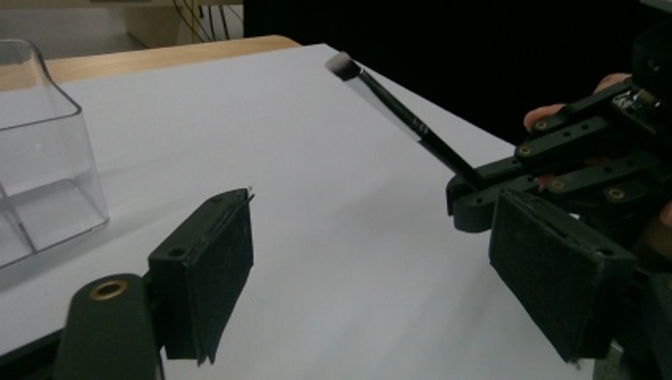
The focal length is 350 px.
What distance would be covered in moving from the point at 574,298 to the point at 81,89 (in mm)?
419

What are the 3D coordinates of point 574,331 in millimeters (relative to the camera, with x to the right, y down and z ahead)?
(47, 28, 68)

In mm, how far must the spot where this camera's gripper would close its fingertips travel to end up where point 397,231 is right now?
186

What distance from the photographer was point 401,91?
0.529 m

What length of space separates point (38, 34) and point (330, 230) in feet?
6.625

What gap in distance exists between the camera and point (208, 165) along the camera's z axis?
0.300 meters

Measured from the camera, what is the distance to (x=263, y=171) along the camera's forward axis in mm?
310

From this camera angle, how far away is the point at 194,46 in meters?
0.517

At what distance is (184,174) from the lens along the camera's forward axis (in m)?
0.284

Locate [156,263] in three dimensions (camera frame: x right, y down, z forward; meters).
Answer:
(-0.034, 0.014, 0.065)

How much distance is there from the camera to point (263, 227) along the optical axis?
26.2 cm

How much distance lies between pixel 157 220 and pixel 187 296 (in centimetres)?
20.3

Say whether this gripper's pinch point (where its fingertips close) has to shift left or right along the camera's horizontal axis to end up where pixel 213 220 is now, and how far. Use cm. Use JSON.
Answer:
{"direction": "left", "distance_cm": 3.8}

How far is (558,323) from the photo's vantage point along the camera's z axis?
0.072m

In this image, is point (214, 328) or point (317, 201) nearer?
point (214, 328)

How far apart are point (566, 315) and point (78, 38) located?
2153mm

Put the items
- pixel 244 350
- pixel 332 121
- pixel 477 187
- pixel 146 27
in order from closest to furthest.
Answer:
pixel 477 187
pixel 244 350
pixel 332 121
pixel 146 27

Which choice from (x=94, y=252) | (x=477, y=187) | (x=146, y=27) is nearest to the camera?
(x=477, y=187)

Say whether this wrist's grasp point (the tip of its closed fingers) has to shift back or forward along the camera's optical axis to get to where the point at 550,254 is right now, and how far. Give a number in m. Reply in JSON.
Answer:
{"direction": "back", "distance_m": 0.040}

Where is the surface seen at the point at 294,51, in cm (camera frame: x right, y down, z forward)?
(-6.8, -21.9, 54.4)

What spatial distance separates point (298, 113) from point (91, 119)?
20.3 centimetres

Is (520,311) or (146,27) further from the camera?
(146,27)

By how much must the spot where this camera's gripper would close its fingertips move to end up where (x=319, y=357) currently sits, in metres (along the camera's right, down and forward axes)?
(-0.020, 0.090, 0.086)

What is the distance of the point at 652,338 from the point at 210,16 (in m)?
1.929

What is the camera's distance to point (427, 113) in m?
0.489

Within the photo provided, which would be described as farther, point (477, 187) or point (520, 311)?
point (520, 311)

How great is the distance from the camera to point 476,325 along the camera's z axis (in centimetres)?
24.1
